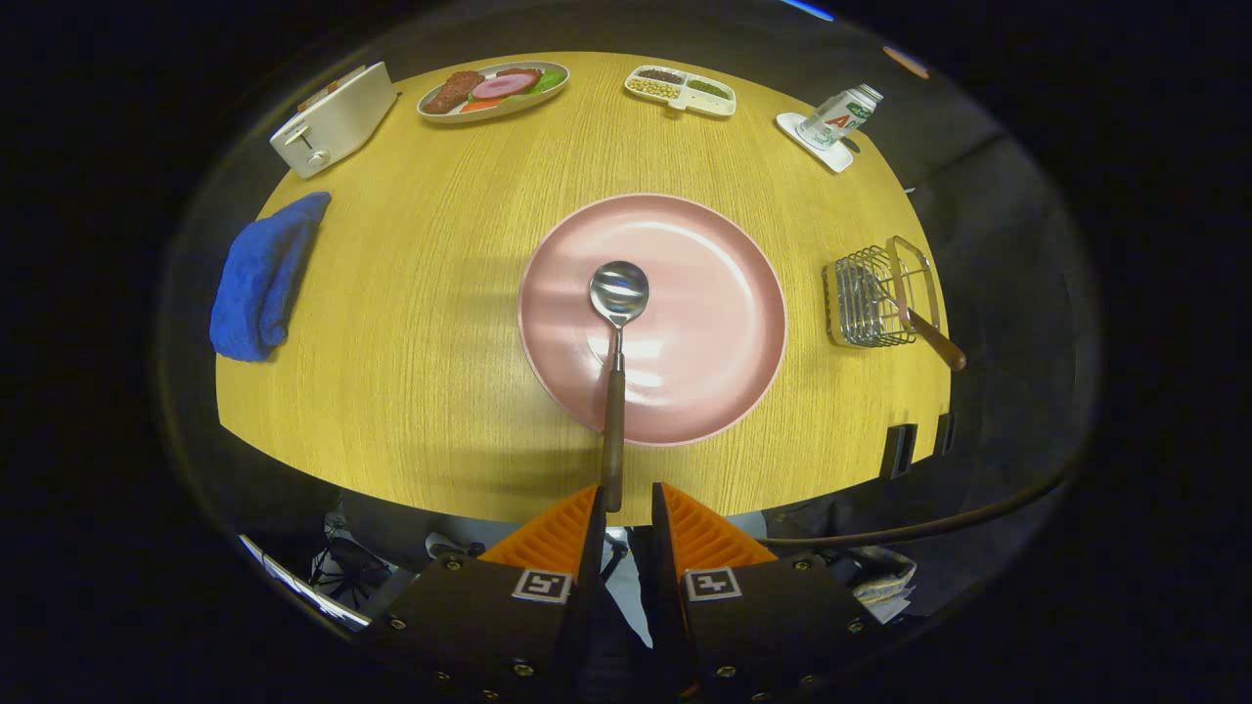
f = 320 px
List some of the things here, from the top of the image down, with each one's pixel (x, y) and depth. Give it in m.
1. utensil with brown handle: [619, 290], 0.217 m
2. pink plate: [708, 342], 0.244 m

